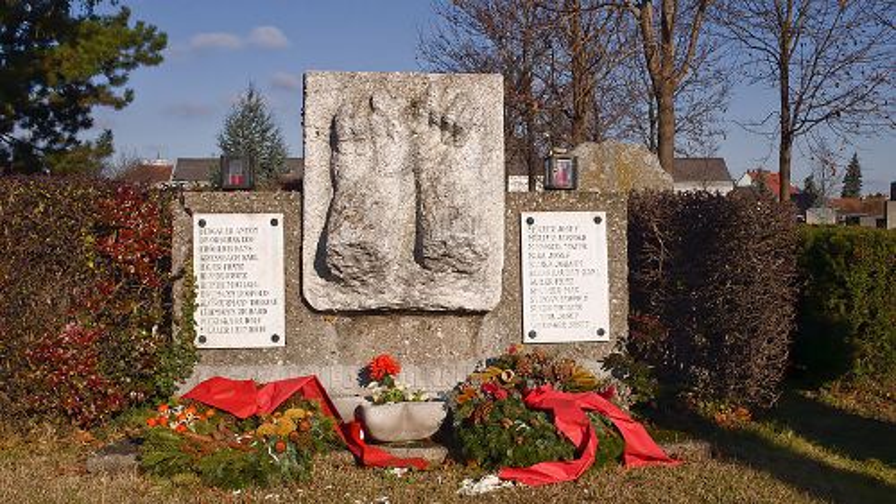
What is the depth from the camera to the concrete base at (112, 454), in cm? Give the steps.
Edges: (85, 462), (138, 452)
Physical size parallel to the image plane ~ 32.5 cm
Size in pixels = sqrt((138 - 85)**2 + (462 - 452)**2) = 54 px
Focal length ~ 970 px
Depth = focal length * physical size / size in pixels = 970 * 32.5 / 54 = 583.8 cm
